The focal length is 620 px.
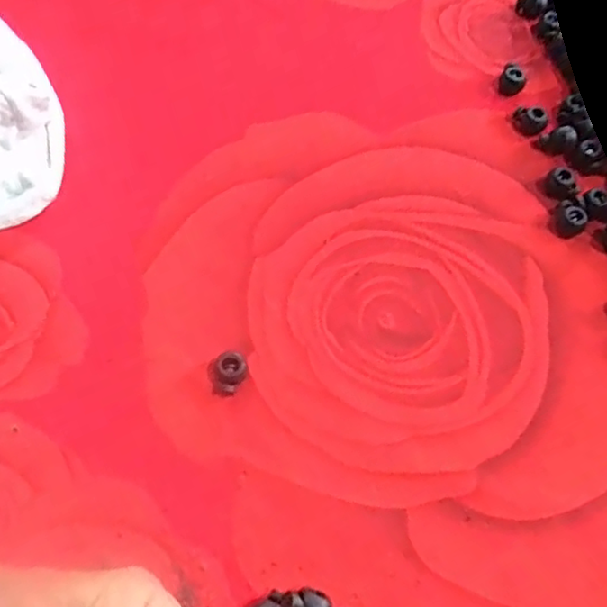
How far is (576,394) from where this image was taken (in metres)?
0.297

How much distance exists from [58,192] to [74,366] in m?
0.099

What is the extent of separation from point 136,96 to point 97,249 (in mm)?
105

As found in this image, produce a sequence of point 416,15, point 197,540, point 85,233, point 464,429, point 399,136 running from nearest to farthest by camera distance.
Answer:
point 197,540 → point 464,429 → point 85,233 → point 399,136 → point 416,15

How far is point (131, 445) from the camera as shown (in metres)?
0.275

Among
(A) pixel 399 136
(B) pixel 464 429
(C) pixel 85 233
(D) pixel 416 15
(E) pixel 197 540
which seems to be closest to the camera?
(E) pixel 197 540

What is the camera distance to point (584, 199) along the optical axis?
0.338 m

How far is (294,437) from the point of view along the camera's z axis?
0.922 feet

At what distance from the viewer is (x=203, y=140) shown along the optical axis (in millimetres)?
347

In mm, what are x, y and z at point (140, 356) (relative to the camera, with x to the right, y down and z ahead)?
(-77, 25, 292)

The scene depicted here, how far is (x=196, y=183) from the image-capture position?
1.103 ft

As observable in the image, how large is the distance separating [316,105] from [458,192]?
96mm

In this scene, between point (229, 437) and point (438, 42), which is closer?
point (229, 437)

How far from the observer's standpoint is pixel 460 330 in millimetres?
309

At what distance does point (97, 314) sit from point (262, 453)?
10.5cm

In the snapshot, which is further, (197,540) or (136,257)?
(136,257)

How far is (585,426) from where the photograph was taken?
28.9cm

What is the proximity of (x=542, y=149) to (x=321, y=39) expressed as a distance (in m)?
0.148

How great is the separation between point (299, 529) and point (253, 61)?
0.864ft

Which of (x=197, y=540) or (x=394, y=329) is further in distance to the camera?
(x=394, y=329)

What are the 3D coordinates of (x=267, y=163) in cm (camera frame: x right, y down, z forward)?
(-2.0, -7.7, 34.5)

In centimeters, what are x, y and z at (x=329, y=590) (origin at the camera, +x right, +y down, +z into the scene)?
(1.0, 11.7, 25.4)

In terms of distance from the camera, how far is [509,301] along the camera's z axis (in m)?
0.318
